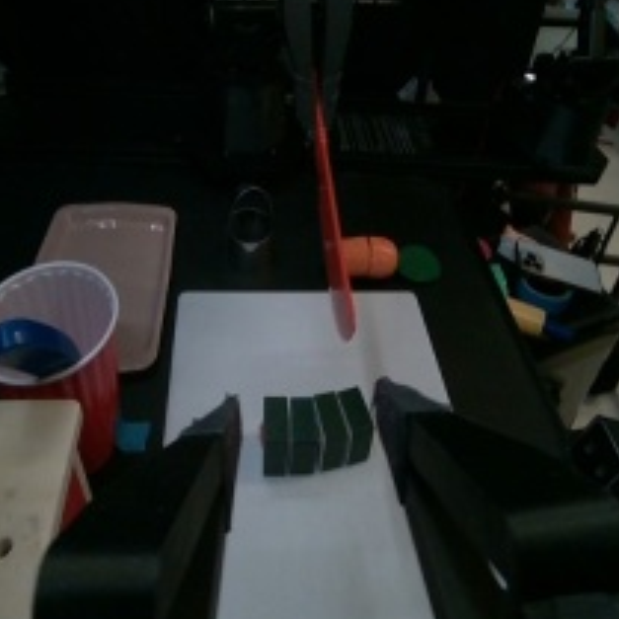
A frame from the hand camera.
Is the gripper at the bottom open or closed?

Open, around green blocks

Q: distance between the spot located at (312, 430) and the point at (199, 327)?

19.3 cm.

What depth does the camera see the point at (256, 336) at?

52.1 cm.

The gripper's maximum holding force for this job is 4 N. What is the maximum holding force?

The maximum holding force is 4 N.

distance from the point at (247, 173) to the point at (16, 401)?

47.9 cm.

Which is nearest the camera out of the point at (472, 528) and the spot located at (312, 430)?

The point at (472, 528).

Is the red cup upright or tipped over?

Standing upright

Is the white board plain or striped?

Plain

